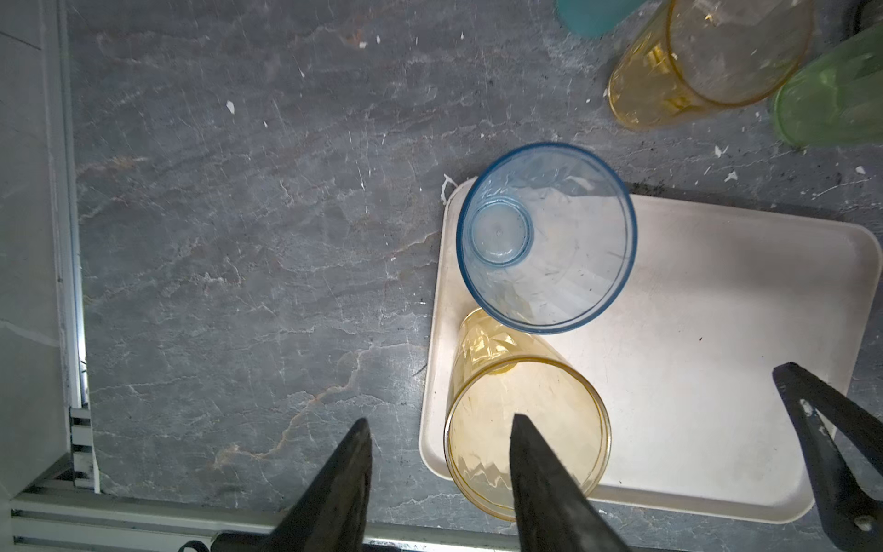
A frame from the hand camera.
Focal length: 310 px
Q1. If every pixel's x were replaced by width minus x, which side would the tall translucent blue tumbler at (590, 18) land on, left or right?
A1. Left

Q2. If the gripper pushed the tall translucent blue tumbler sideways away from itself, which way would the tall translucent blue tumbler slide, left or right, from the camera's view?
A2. Right

